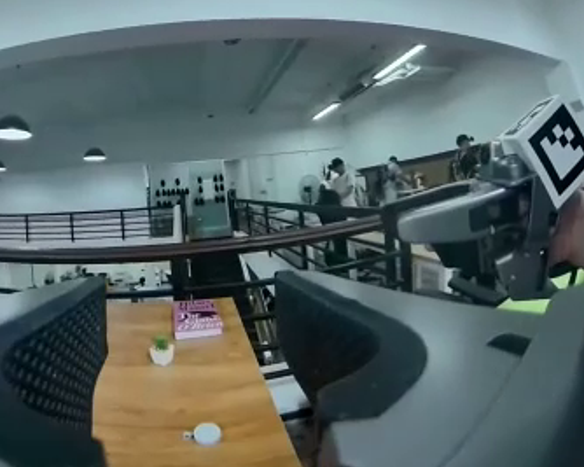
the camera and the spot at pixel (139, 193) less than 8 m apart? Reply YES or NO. YES
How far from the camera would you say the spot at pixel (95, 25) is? Approximately 0.81 m.
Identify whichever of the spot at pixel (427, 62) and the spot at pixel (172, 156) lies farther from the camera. The spot at pixel (172, 156) is the farther one.
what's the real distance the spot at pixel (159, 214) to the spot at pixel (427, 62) Best guess: 6.86 m.
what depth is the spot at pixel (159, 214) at Approximately 6.44 m.
